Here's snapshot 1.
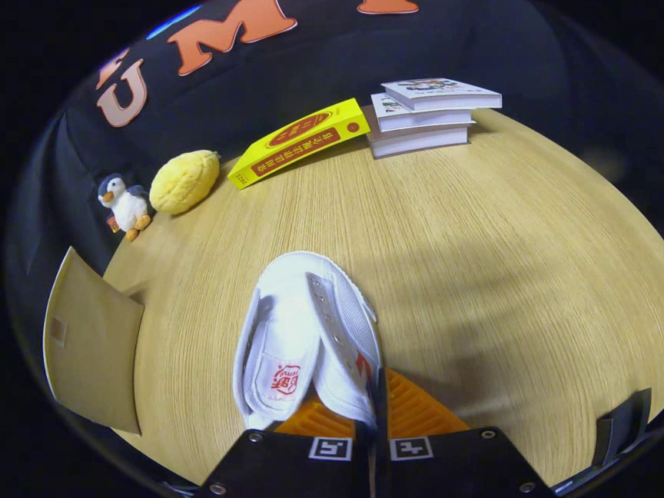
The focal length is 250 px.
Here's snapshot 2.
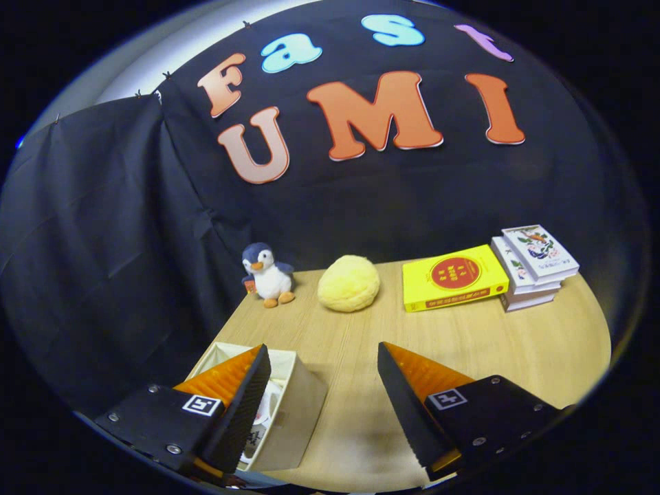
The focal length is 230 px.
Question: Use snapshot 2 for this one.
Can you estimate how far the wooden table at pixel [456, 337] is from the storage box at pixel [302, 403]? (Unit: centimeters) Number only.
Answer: 33.4

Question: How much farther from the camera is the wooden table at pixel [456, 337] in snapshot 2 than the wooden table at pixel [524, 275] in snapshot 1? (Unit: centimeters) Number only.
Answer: 22.5

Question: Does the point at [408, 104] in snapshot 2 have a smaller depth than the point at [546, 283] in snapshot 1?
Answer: no

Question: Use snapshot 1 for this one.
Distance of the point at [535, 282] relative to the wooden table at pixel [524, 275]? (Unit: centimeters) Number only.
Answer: 1.2

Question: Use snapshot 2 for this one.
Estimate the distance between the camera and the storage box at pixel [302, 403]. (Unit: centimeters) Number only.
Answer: 26.5

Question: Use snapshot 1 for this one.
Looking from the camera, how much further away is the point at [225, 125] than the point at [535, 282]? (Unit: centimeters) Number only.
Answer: 47.4

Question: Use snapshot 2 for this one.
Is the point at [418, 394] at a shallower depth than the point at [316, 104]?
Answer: yes

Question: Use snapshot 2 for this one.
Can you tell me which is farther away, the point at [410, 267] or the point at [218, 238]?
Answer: point at [218, 238]

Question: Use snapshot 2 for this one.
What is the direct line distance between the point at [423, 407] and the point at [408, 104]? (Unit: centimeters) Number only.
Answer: 76.9

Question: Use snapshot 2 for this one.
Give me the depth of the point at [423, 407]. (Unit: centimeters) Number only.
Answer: 6.5

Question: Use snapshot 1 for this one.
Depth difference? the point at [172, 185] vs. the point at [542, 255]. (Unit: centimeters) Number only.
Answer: 26.9

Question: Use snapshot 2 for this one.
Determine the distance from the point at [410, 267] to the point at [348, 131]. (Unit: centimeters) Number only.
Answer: 51.3

